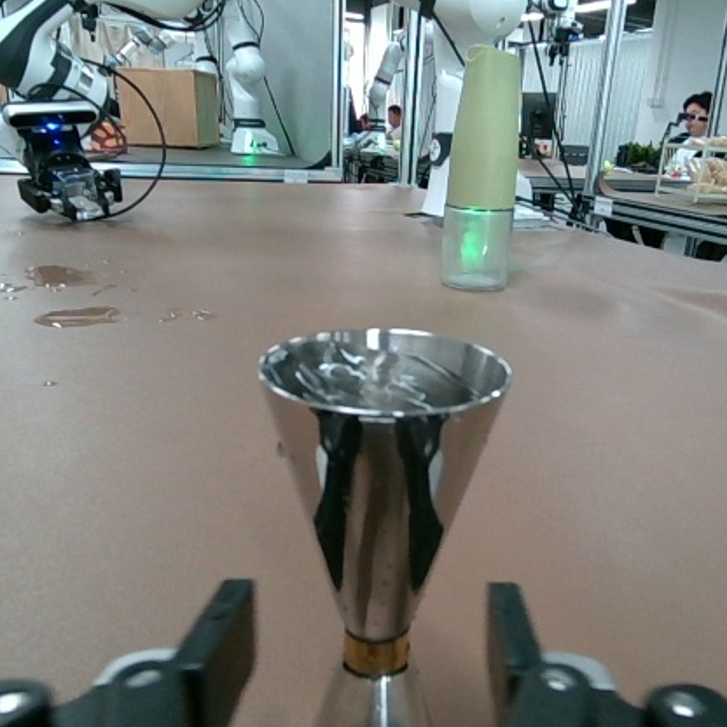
1. Gripper-to-jigger at 394,455 alignment offset, please.
a. 0.7 centimetres to the right, 5.2 centimetres down
b. 0.7 centimetres to the right, 5.2 centimetres up
b
2. Range to the jigger at 394,455?
a. 6.0 centimetres
b. 10.7 centimetres
c. 33.5 centimetres
d. 19.0 centimetres
b
